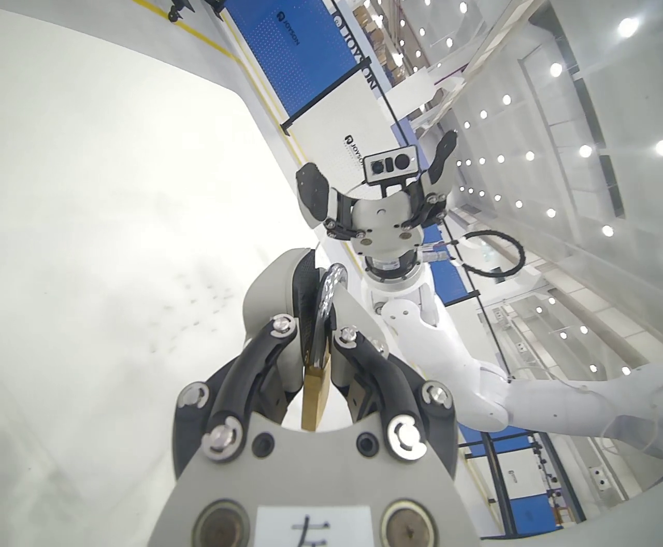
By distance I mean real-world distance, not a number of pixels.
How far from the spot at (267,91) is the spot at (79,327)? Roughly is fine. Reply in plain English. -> Straight-line distance, the spot at (79,327) to the spot at (267,91): 3.2 metres.
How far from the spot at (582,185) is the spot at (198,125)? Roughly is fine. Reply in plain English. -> Straight-line distance, the spot at (198,125) to the spot at (582,185): 6.8 metres.
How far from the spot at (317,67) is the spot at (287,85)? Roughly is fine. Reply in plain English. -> Straight-line distance, the spot at (287,85) to the spot at (317,67): 0.4 metres.
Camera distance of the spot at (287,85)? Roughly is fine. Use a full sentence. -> Along the camera's viewing axis, the spot at (287,85) is 2.6 metres out.
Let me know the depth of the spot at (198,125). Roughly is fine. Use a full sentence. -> The distance between the lens and the spot at (198,125) is 0.4 metres.
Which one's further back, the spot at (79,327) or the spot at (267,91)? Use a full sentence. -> Ranking the spot at (79,327) and the spot at (267,91) by depth, the farther comes out as the spot at (267,91).
